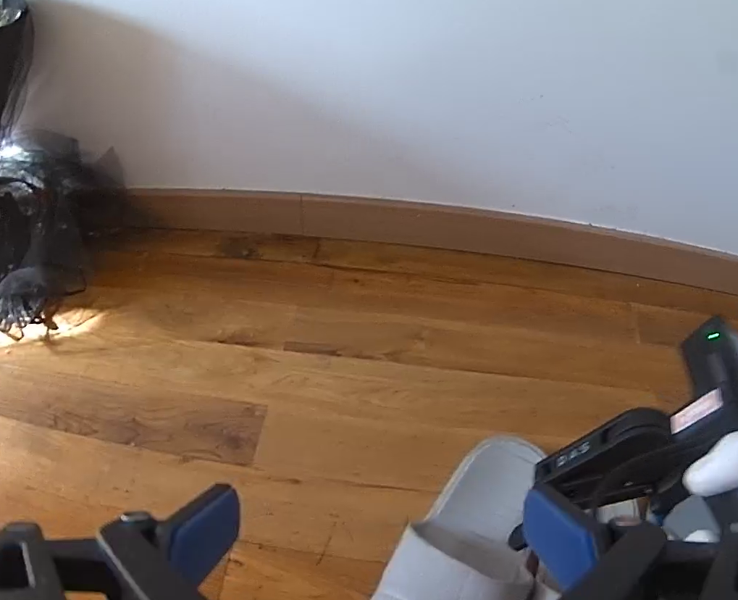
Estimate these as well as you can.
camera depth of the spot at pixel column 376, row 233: 24.0 inches.
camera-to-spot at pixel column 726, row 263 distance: 21.9 inches.
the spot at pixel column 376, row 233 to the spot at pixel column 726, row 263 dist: 16.9 inches.
